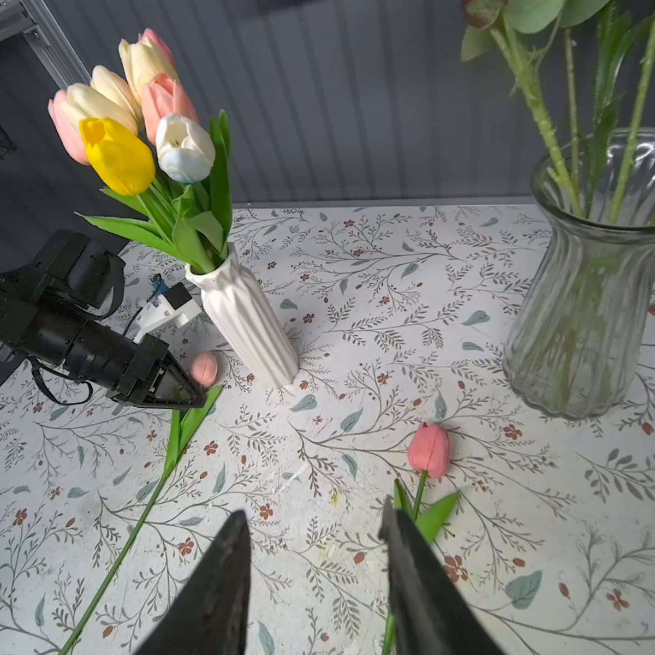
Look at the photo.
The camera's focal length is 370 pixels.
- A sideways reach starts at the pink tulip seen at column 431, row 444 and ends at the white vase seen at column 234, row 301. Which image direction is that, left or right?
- Left
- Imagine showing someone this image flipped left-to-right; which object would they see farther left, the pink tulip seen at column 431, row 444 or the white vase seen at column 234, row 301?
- The pink tulip
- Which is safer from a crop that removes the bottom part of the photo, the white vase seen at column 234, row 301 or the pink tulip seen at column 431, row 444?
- The white vase
